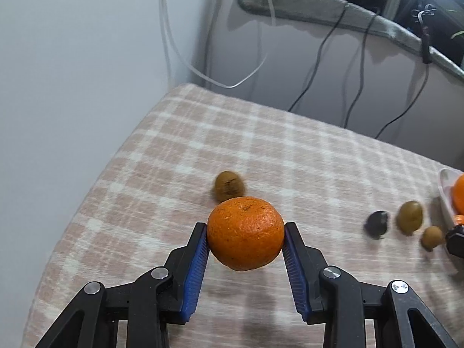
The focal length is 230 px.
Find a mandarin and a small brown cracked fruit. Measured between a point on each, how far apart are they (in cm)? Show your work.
Mandarin: pixel (246, 233), depth ≈ 10.1 cm
Small brown cracked fruit: pixel (229, 185), depth ≈ 18.3 cm
Difference in the image plane ≈ 2.1 cm
Depth difference = 18.3 - 10.1 = 8.2 cm
Distance = √(difference in the image plane² + depth difference²) = √(2.1² + 8.2²) = 8.5 cm
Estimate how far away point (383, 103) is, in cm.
47.1
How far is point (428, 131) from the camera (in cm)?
49.0
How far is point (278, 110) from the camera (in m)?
0.325
